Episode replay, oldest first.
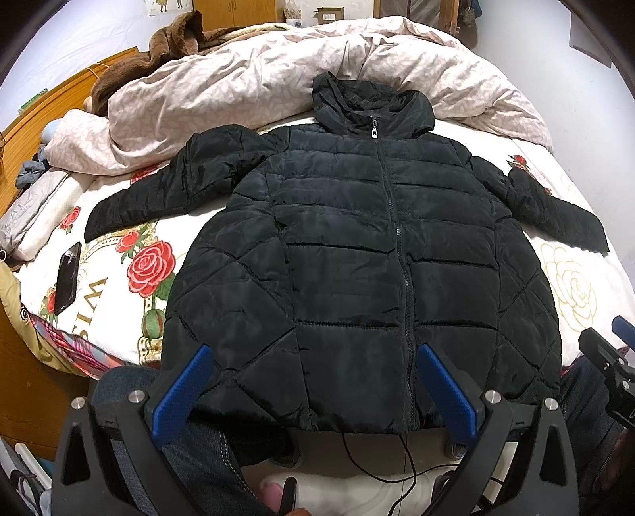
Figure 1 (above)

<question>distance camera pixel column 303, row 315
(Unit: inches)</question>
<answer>9.2 inches</answer>
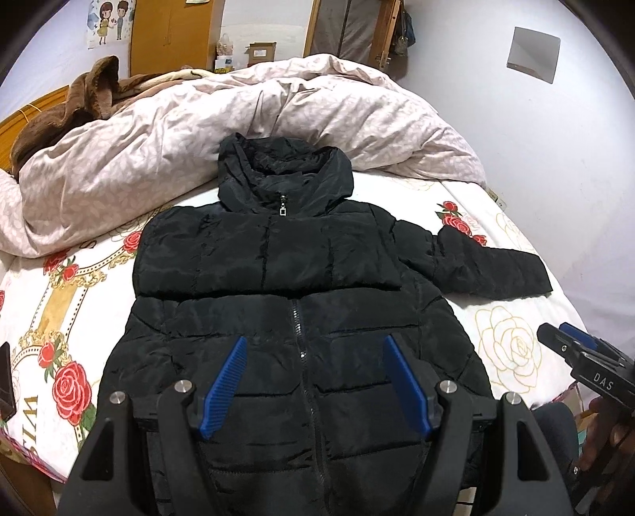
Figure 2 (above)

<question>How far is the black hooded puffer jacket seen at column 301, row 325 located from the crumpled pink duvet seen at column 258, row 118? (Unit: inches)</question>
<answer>19.9 inches</answer>
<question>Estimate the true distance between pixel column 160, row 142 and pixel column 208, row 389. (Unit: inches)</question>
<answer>19.8 inches</answer>
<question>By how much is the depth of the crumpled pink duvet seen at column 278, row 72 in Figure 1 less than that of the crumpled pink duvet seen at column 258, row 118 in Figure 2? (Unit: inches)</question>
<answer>3.3 inches</answer>
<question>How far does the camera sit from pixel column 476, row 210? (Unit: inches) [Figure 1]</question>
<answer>11.9 inches</answer>
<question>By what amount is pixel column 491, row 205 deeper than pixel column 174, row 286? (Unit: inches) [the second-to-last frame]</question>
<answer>3.5 inches</answer>
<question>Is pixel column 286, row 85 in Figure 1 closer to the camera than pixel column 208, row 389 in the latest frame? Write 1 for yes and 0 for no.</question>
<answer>0</answer>
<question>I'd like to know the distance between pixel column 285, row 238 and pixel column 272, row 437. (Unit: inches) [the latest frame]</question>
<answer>10.3 inches</answer>
